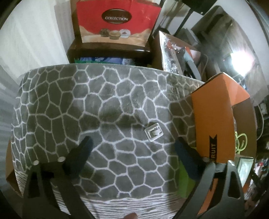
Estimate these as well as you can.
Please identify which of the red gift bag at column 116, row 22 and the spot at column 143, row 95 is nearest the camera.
The spot at column 143, row 95
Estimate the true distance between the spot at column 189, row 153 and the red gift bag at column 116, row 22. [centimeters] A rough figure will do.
48 centimeters
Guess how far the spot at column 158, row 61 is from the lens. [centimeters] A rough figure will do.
43 centimeters
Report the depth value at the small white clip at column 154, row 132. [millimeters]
161 millimeters
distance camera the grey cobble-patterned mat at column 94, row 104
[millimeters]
154 millimeters
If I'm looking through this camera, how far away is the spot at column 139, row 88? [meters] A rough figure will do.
0.18 meters
